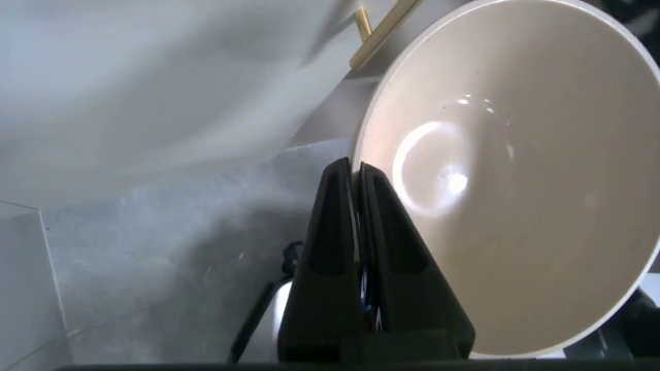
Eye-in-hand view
farther from camera: point (581, 95) or point (334, 33)?
Options: point (334, 33) | point (581, 95)
point (334, 33)
farther from camera: point (89, 215) or point (482, 89)?
Options: point (482, 89) | point (89, 215)
point (89, 215)
farther from camera: point (525, 159) or point (545, 28)?
Options: point (545, 28) | point (525, 159)
point (525, 159)
